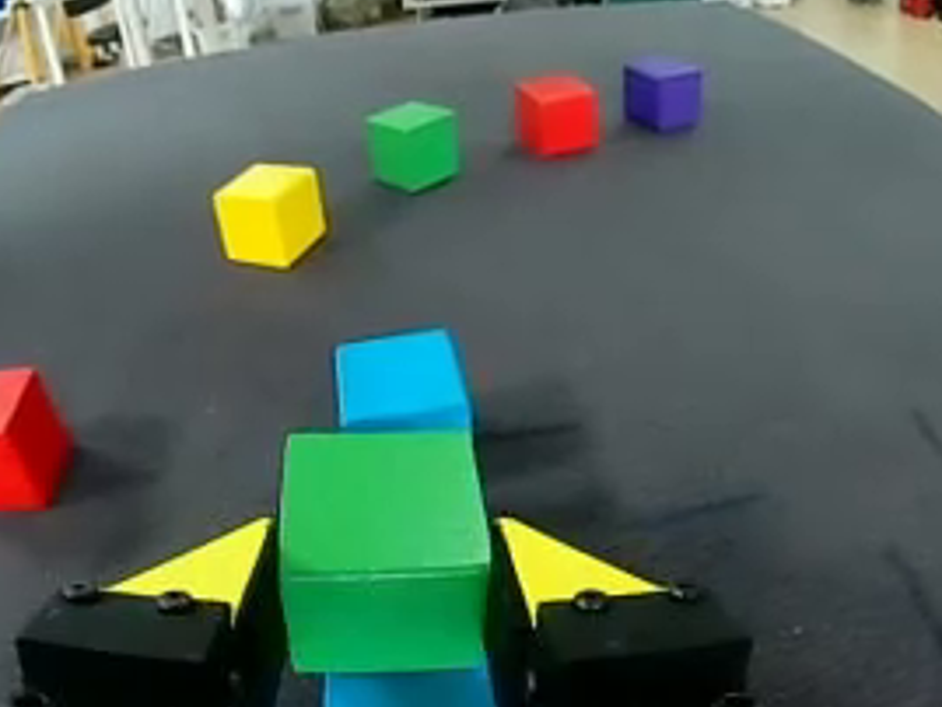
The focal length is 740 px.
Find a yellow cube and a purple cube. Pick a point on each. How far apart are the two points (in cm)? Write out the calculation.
Yellow cube: pixel (267, 208), depth ≈ 27.7 cm
Purple cube: pixel (656, 85), depth ≈ 35.1 cm
Difference in the image plane ≈ 19.0 cm
Depth difference = 35.1 - 27.7 = 7.4 cm
Distance = √(difference in the image plane² + depth difference²) = √(19.0² + 7.4²) = 20.4 cm
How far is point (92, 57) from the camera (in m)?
3.97
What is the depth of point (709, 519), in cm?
16.1
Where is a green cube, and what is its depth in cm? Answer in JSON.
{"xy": [383, 530], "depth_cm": 9.9}
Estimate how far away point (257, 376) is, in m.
0.23
